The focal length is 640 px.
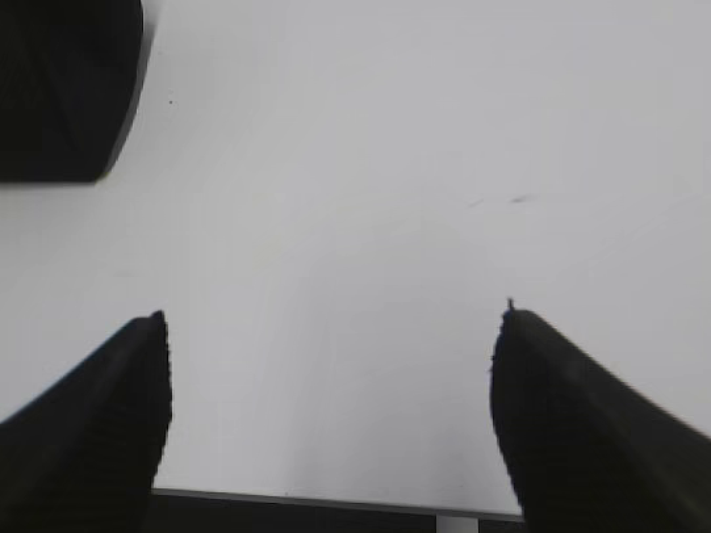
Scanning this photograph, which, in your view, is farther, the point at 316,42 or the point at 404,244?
the point at 316,42

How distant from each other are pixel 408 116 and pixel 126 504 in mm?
338

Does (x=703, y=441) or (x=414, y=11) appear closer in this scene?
(x=703, y=441)

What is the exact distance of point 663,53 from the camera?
1.391 feet

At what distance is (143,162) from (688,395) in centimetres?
32.3

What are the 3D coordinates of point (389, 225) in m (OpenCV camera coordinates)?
(0.019, -0.024, 0.366)

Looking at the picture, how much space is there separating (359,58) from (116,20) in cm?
15.5

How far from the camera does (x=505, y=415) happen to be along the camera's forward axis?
116mm

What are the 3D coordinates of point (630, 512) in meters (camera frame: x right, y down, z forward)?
(0.030, 0.027, 0.074)

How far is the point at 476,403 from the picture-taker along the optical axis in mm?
317

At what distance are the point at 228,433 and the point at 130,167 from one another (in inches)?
7.01

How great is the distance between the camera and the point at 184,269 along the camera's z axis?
355 millimetres

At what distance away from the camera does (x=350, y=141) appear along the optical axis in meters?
0.395

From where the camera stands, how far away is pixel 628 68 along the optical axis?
419 millimetres

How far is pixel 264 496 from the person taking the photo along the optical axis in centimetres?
30.3

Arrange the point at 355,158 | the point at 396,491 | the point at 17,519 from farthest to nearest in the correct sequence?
the point at 355,158 → the point at 396,491 → the point at 17,519

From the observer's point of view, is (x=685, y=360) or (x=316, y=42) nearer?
(x=685, y=360)

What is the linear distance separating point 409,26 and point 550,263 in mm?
199

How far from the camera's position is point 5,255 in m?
0.362

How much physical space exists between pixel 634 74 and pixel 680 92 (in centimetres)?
3.0

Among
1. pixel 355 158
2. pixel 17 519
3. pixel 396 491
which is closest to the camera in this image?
pixel 17 519

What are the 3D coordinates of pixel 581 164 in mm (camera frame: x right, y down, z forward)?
(133, -60, 383)

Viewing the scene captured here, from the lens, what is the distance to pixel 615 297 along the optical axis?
1.124ft
